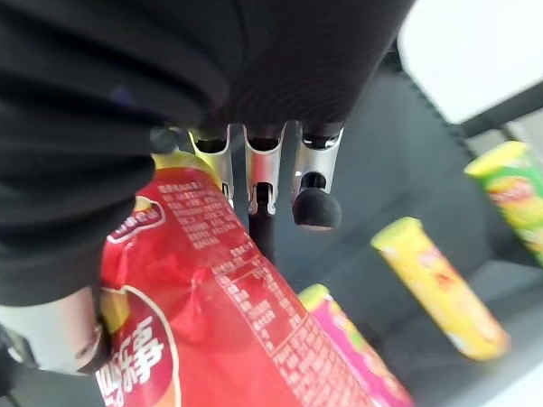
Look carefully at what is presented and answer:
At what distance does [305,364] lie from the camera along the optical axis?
0.087 meters

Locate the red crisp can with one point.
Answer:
[229, 334]

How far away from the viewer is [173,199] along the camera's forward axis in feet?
0.347

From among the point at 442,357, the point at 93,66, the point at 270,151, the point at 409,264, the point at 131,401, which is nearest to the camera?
the point at 93,66

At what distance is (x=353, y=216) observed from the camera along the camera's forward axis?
0.537 meters

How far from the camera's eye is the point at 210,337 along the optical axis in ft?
0.264

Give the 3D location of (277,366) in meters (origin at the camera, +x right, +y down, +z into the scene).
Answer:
(0.002, 0.049, 0.083)

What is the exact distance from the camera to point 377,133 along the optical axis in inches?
21.01

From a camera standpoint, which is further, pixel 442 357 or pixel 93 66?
pixel 442 357

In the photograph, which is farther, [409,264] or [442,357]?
[442,357]

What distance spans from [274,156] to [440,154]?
0.493 meters

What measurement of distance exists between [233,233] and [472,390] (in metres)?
0.447

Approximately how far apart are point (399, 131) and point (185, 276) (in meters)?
0.532

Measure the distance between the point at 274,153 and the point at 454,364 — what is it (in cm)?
48.4

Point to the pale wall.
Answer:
(482, 44)

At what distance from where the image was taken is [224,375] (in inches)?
2.99

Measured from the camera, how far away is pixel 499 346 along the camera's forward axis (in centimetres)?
36.0

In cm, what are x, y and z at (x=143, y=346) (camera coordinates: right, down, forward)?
(-3.7, 4.1, 7.7)

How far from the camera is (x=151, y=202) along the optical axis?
0.331 feet
